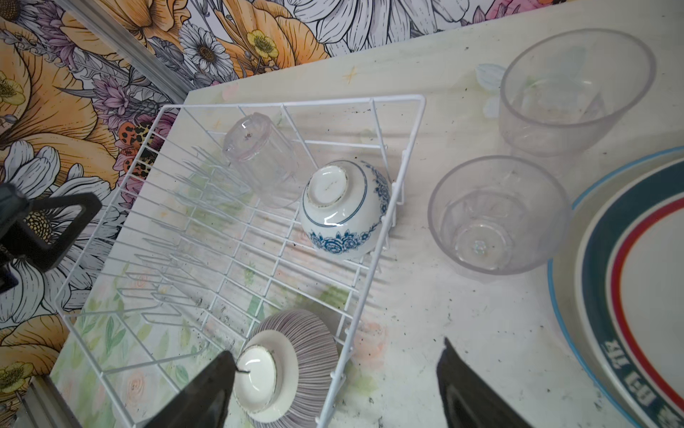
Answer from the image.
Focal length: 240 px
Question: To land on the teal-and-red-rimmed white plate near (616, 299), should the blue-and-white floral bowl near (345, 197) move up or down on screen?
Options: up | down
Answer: down

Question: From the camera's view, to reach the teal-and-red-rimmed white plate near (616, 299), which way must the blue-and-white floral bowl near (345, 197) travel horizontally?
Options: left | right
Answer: right

